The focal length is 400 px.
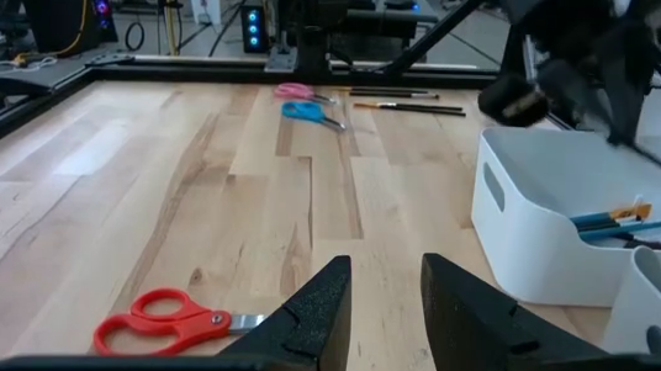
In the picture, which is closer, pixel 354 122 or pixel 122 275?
pixel 122 275

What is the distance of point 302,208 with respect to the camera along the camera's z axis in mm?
366

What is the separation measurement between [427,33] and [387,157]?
32.9 centimetres

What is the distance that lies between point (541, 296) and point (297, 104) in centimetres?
43.8

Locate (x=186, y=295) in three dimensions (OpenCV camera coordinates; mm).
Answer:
(-95, 73, 267)

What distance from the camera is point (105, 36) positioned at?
3.699 metres

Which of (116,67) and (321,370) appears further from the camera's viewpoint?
(116,67)

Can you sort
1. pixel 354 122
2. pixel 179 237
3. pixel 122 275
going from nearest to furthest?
pixel 122 275
pixel 179 237
pixel 354 122

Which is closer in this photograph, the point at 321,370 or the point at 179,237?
the point at 321,370

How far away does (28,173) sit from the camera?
409mm

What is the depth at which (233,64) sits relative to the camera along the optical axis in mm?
729

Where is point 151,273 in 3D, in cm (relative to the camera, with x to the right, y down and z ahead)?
(-12.8, 6.3, 29.0)

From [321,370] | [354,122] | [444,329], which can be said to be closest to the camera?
[321,370]

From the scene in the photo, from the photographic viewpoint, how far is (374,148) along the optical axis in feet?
1.584

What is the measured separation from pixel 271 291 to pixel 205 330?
0.172 feet

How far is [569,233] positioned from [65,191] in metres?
0.417

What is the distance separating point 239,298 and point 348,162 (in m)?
0.224

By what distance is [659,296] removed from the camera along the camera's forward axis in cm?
17.3

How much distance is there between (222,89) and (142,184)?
1.010 feet

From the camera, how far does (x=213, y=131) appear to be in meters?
0.513

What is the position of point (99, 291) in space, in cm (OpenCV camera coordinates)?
(-15.6, 7.2, 27.3)

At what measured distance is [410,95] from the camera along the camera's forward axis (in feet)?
2.175

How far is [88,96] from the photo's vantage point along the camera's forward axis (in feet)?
2.004
